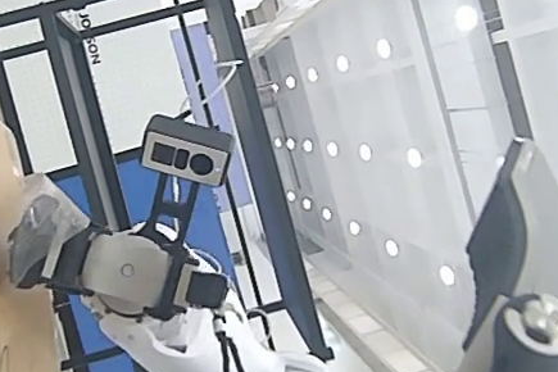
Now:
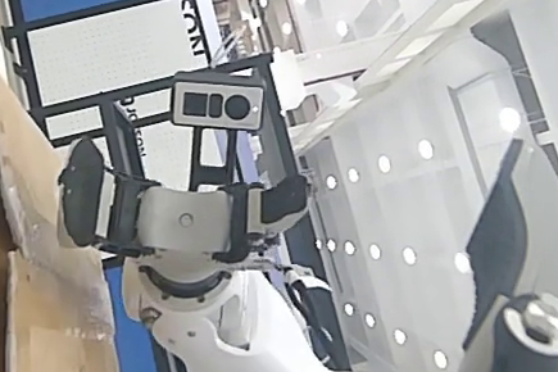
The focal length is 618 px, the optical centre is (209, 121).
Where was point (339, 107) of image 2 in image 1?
[299, 6]
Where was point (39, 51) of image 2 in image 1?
out of view
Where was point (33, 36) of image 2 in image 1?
out of view
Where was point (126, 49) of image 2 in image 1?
out of view
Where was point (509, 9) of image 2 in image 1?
out of view
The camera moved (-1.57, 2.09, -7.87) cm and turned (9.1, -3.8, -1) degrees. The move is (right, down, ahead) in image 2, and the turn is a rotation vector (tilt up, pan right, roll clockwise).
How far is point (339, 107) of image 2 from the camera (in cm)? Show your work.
Same point in image 1: (299, 6)
Lens distortion: small
With the camera's turn undone = (299, 6) rotated by (-9.1, 3.8, 1) degrees = (341, 107)
Shift in x = 341 - 339 = 2 px, too small to triangulate
Estimated depth ≈ 615.8 cm
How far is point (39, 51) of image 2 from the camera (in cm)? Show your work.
Same point in image 1: out of view, so can't triangulate
Estimated depth ≈ 350.7 cm
